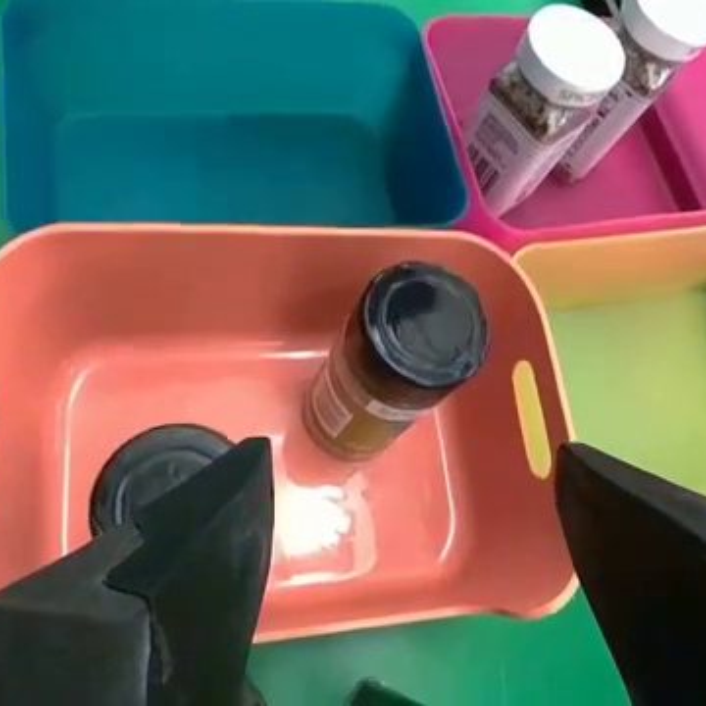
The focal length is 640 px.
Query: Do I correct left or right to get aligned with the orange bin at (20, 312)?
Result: The answer is left.
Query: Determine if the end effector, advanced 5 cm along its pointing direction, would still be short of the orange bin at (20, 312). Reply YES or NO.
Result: YES
